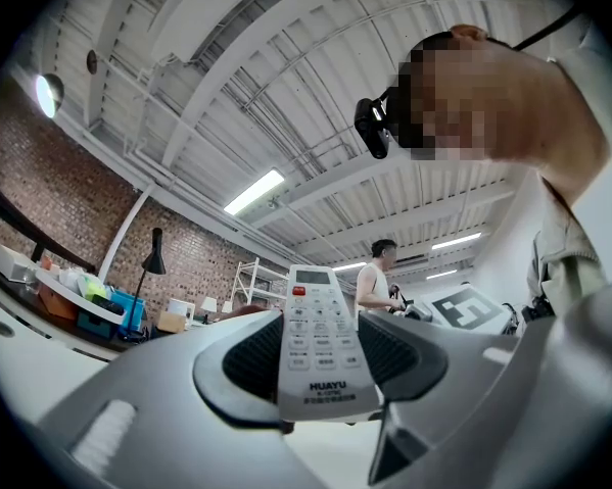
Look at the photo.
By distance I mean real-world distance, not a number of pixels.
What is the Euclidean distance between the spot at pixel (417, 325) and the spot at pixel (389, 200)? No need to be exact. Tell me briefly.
Approximately 10 ft.
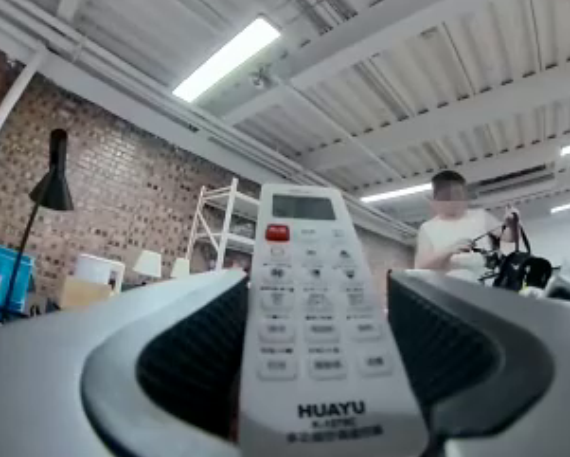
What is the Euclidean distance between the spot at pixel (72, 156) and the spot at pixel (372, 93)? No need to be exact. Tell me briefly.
Approximately 10 ft.
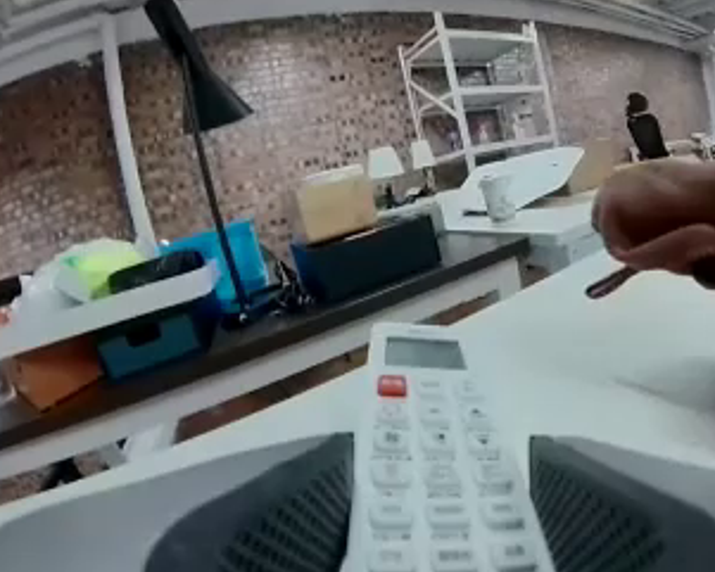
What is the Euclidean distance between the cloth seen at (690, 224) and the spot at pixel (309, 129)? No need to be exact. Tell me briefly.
Approximately 9 ft.
